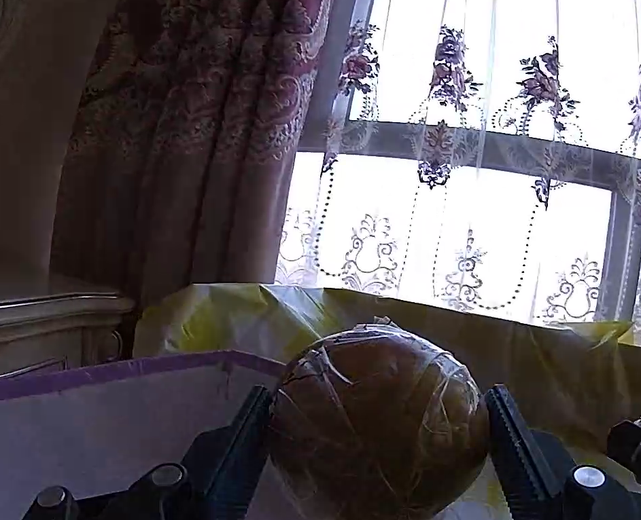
Checking: how far is the point at x=389, y=117 from my camera right now, in centimeters?
=> Along the camera's viewing axis, the point at x=389, y=117 is 79.0 centimeters out.
Is the point at x=518, y=244 in excess of 110 centimeters from the lens? Reply YES or NO.
=> NO
Which of the two, the point at x=624, y=274 or the point at x=135, y=497, is further from the camera?
=> Depth comparison of the point at x=624, y=274 and the point at x=135, y=497: the farther is the point at x=624, y=274.
